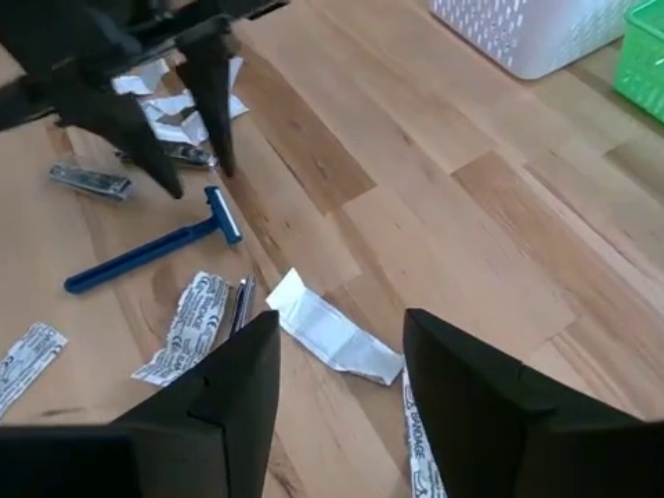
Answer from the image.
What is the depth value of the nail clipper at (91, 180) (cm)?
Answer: 31.1 cm
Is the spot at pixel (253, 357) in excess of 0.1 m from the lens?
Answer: no
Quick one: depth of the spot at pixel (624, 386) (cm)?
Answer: 23.2 cm
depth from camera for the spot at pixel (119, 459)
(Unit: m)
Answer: 0.034 m
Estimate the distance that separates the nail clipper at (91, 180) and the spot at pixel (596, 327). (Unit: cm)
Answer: 33.3 cm
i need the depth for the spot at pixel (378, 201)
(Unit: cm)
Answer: 29.9 cm
